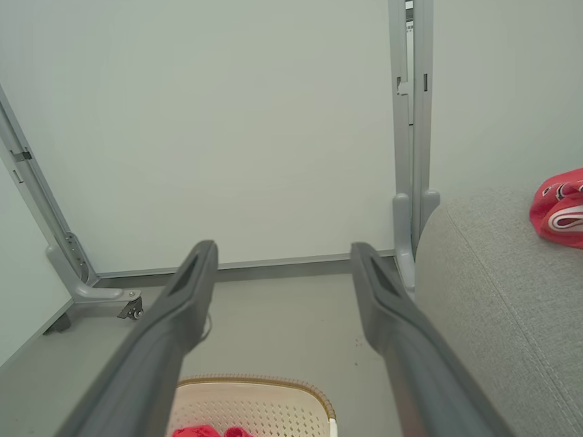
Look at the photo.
(1) Camera distance of the surface at (471, 283)?
Solution: 39.3 cm
(2) How far back from the lens is the basket at (249, 403)?
Solution: 52.5 cm
(3) Find how much deeper the surface at (327, 262) is than the surface at (577, 384) in this image.
Solution: 77.1 cm
(4) What's the as-the-crow-flies distance from the surface at (577, 384) to the basket at (249, 403)?
Solution: 43.0 cm
(5) Depth reading at the surface at (72, 121)?
Solution: 82.3 cm
